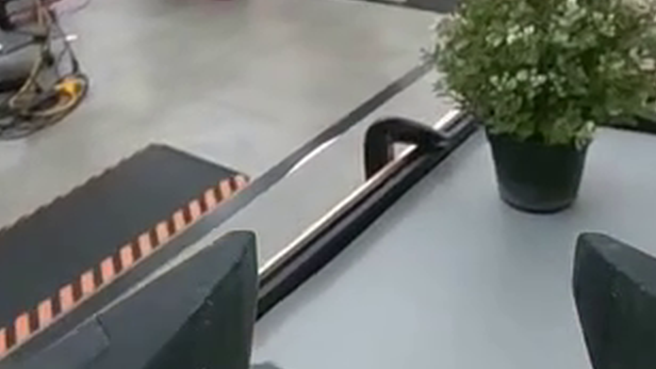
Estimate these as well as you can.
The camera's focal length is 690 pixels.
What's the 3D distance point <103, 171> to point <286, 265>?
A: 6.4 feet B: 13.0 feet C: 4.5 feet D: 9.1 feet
A: 6.4 feet
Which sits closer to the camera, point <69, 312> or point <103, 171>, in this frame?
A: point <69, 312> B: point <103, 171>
A: point <69, 312>
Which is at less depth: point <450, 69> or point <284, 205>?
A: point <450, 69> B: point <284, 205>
A: point <450, 69>
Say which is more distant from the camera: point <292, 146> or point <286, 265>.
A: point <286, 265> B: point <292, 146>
B: point <292, 146>
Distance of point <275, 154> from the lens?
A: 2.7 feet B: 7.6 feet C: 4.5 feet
B: 7.6 feet
